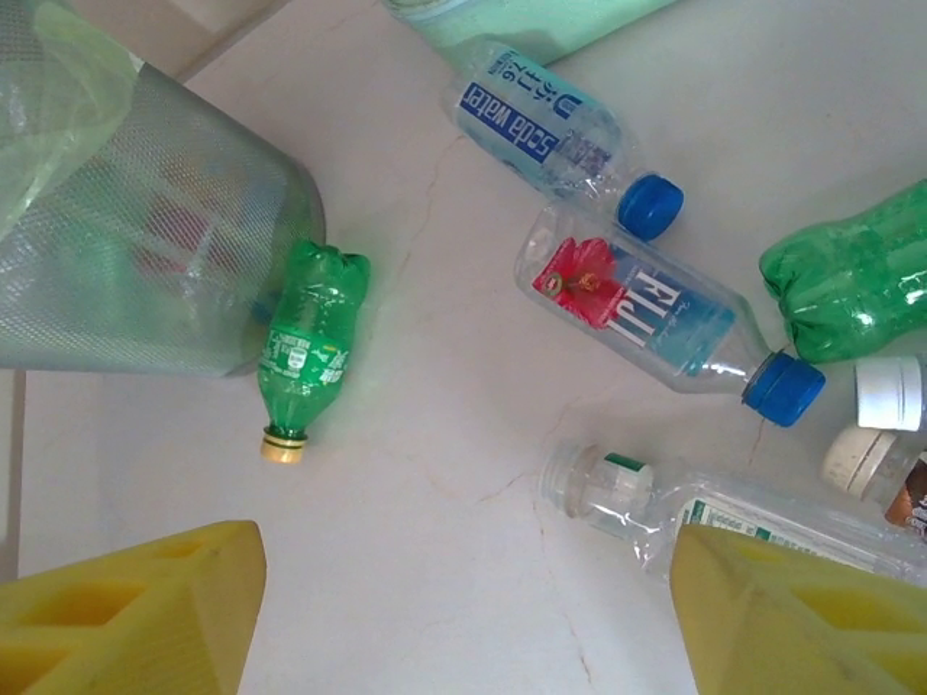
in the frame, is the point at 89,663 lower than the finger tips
yes
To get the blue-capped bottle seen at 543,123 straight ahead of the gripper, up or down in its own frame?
up
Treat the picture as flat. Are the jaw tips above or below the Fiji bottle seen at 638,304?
below
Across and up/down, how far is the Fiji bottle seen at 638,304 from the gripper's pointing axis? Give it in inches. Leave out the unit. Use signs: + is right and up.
[3.3, -1.3]
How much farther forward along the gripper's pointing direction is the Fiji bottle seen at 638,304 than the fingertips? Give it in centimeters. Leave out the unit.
18.9
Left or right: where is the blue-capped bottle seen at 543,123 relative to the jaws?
right
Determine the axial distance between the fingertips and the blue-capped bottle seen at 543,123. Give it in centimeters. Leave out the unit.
26.7
